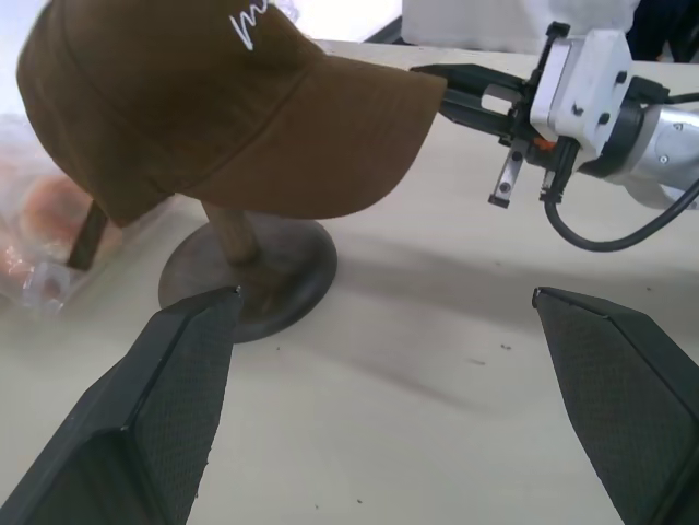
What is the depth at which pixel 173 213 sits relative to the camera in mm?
458

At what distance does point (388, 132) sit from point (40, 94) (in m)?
0.16

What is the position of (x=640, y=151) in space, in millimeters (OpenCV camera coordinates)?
(160, -62, 236)

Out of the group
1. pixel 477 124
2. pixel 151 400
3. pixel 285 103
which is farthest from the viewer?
pixel 477 124

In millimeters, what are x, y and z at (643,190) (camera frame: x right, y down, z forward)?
(177, -44, 259)

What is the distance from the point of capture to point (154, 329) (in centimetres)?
7.3

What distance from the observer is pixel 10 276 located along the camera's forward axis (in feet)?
1.20

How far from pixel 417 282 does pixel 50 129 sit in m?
0.26

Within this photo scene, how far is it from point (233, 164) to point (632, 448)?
192 mm

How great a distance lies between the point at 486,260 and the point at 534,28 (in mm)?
541

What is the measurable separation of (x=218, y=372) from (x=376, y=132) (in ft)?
0.52

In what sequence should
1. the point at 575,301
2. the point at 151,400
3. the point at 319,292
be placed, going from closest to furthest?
the point at 151,400 < the point at 575,301 < the point at 319,292

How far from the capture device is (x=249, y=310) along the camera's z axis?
0.34 meters

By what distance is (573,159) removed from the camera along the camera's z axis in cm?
22.6

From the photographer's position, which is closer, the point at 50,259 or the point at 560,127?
the point at 560,127

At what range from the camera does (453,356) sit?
298 mm

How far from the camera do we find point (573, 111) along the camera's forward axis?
0.696 feet

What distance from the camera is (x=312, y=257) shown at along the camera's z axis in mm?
366

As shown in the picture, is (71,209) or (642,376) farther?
(71,209)

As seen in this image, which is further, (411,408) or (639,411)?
(411,408)

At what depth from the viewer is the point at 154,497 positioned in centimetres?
6.2

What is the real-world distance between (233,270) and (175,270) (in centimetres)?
5.7

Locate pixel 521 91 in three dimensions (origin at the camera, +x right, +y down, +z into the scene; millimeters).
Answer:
(96, -98, 242)
